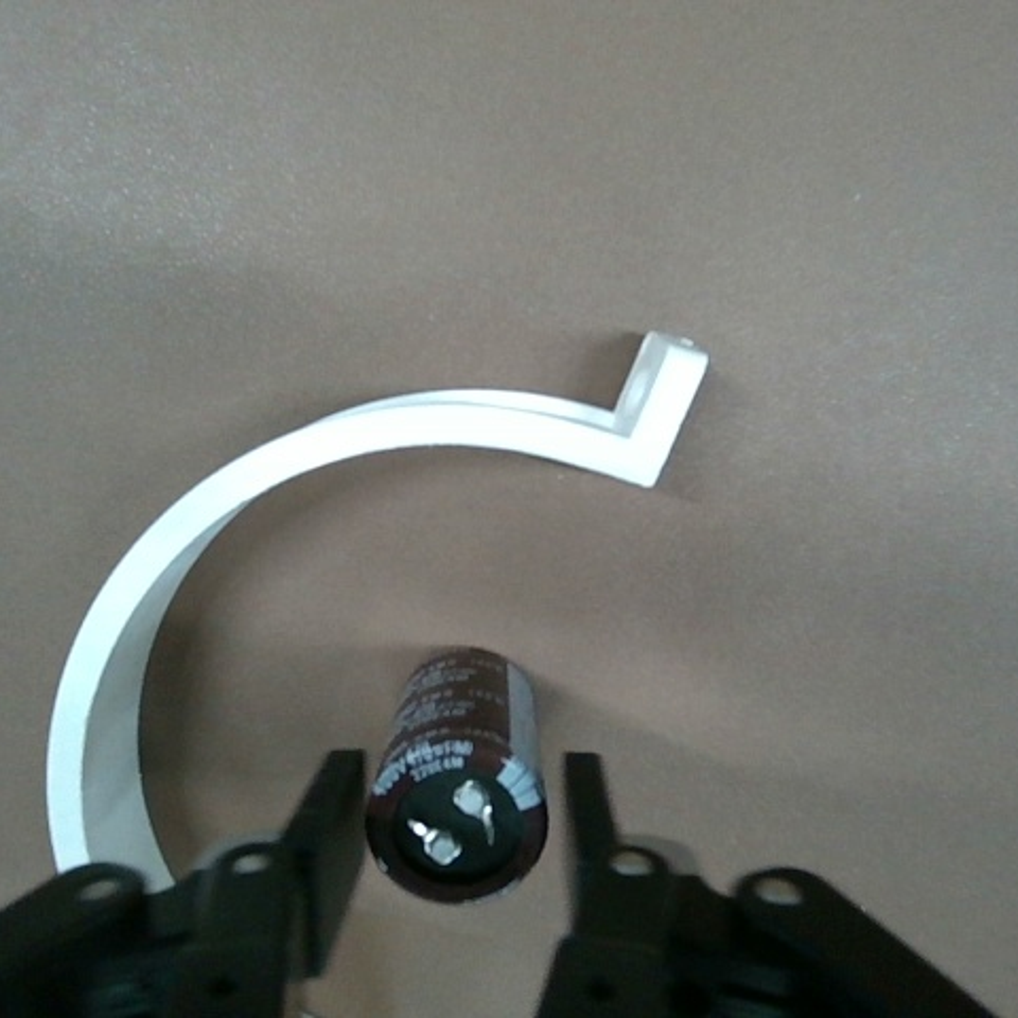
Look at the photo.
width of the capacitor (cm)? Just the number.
2.7
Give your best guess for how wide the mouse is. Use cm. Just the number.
not in view
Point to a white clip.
[232, 493]
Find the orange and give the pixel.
can't see any orange
